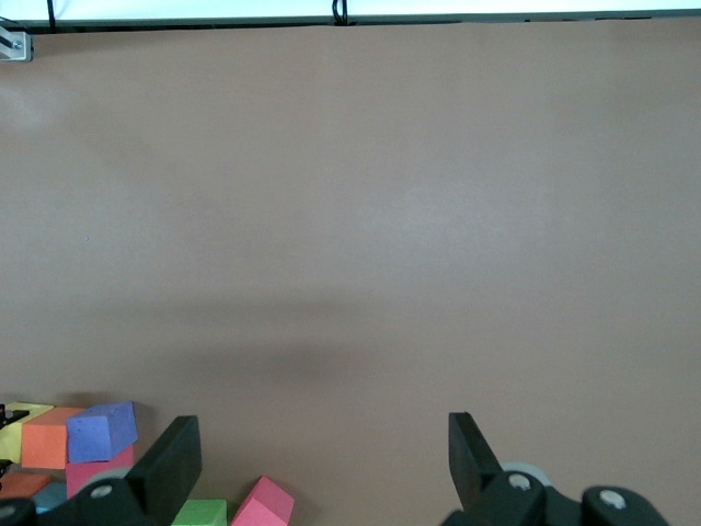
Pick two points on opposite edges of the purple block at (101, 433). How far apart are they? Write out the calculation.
True size ~ 7.4 cm
Opposite edges: (98, 405), (104, 460)
Apparent size = sqrt((104 - 98)**2 + (460 - 405)**2) = 55 px
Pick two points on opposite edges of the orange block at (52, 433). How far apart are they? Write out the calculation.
True size ~ 7.9 cm
Opposite edges: (52, 409), (52, 468)
Apparent size = 468 - 409 = 59 px
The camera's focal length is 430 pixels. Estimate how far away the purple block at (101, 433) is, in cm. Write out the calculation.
Depth = focal length * true size / apparent size = 430 * 7.4 / 55 = 57.9 cm
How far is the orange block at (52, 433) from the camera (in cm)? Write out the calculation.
Depth = focal length * true size / apparent size = 430 * 7.9 / 59 = 57.6 cm
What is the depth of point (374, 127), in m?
0.60
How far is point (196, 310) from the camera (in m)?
0.62
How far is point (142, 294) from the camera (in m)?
0.62
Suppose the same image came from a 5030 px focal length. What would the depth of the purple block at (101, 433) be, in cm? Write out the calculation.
Depth = focal length * true size / apparent size = 5030 * 7.4 / 55 = 676.8 cm
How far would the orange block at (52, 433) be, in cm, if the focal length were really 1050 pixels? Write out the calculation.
Depth = focal length * true size / apparent size = 1050 * 7.9 / 59 = 140.6 cm
